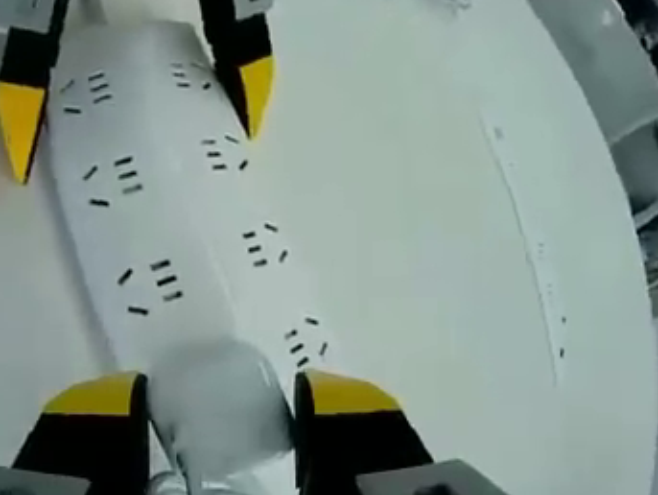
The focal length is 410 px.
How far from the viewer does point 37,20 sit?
0.324 feet

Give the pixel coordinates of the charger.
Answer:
(219, 407)

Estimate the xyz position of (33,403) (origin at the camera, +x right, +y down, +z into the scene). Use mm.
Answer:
(-113, 69, 123)

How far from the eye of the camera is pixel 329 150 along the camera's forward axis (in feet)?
0.800

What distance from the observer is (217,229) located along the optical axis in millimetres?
156

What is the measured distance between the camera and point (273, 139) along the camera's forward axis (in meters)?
0.223

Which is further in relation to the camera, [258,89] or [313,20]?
[313,20]

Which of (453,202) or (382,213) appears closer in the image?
(382,213)

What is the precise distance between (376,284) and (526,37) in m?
0.637

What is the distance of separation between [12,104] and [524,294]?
0.379m

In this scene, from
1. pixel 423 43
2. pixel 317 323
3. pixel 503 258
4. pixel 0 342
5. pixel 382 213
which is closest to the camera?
pixel 0 342

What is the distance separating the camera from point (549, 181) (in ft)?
1.415

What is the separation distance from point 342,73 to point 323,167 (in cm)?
8.7

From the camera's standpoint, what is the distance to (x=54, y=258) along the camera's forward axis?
143 millimetres

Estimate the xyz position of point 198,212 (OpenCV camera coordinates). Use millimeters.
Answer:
(-51, -14, 152)

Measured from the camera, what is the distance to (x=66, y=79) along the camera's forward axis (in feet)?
0.470

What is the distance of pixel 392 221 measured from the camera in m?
0.256

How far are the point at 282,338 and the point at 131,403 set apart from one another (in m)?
0.088
